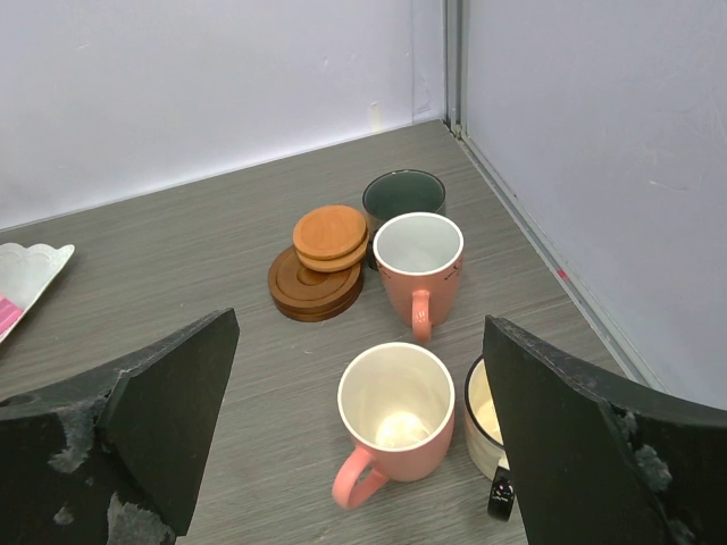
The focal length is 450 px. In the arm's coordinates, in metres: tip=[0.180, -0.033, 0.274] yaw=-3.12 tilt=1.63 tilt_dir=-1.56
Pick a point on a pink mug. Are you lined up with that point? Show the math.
Pink mug: pixel (398, 388)
Where the gripper would land if it went straight down: (419, 528)
Offset right in the image ~ -0.006 m
Offset up in the image ~ 0.090 m
Image right, in the arm's axes = (cos(yaw), sin(yaw)) = (cos(-3.12), sin(-3.12)) = (-1.000, -0.022)
Image up, in the arm's axes = (-sin(yaw), cos(yaw)) = (0.022, -1.000)
Move = offset right * image right + offset up * image up = -0.006 * (-1.000, -0.022) + 0.090 * (0.022, -1.000) = (0.008, -0.090) m
Goal = tip + move = (0.180, -0.033) + (0.008, -0.090) = (0.188, -0.123) m
Length of the move = sqrt(0.008**2 + (-0.090)**2) = 0.090 m
Lined up (within 0.02 m)? 0.090 >= 0.02, so no
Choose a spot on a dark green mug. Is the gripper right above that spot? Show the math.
Dark green mug: pixel (400, 192)
Where the gripper would land if it went straight down: (419, 528)
Offset right in the image ~ 0.009 m (measured in the arm's xy plane; from this camera angle, the point appears left of the landing spot)
Offset up in the image ~ 0.327 m
Image right, in the arm's axes = (cos(yaw), sin(yaw)) = (cos(-3.12), sin(-3.12)) = (-1.000, -0.022)
Image up, in the arm's axes = (-sin(yaw), cos(yaw)) = (0.022, -1.000)
Move = offset right * image right + offset up * image up = 0.009 * (-1.000, -0.022) + 0.327 * (0.022, -1.000) = (-0.002, -0.327) m
Goal = tip + move = (0.180, -0.033) + (-0.002, -0.327) = (0.178, -0.360) m
Length of the move = sqrt((-0.002)**2 + (-0.327)**2) = 0.327 m
Lined up (within 0.02 m)? 0.327 >= 0.02, so no
